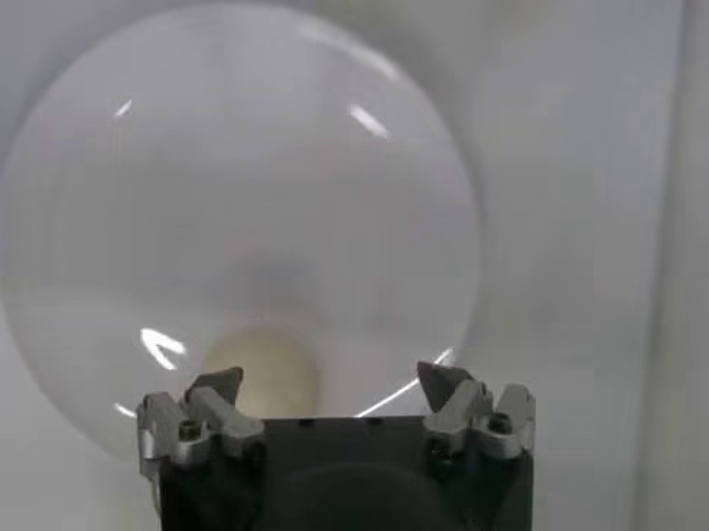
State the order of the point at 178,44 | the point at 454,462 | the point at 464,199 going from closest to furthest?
the point at 454,462
the point at 178,44
the point at 464,199

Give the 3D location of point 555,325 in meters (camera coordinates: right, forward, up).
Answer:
(0.155, 0.380, -0.047)

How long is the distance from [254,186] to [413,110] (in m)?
0.122

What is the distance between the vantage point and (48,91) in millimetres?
282

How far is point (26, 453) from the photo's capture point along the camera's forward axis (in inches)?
11.87

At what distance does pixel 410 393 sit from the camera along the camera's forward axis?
35.2cm

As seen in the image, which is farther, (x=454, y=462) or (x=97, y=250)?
(x=97, y=250)

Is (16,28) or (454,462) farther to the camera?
(16,28)

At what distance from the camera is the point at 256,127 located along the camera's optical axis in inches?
12.94

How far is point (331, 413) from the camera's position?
34.3 cm

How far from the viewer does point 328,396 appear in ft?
1.123

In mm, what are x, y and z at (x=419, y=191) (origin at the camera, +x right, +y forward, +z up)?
(46, 347, 53)

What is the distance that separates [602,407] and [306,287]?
0.256 m

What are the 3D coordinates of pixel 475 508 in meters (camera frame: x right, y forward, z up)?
(0.032, 0.127, -0.064)

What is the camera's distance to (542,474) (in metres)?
0.378

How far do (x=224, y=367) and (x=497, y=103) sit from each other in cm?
28.1

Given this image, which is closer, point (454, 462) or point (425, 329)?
point (454, 462)

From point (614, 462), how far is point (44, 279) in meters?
0.448

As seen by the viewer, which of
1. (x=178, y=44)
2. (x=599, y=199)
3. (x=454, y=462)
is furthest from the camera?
(x=599, y=199)

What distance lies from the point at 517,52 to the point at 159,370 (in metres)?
0.354

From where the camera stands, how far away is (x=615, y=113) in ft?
1.282

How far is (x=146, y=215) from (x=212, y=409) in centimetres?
20.0

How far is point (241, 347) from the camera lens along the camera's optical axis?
327 mm
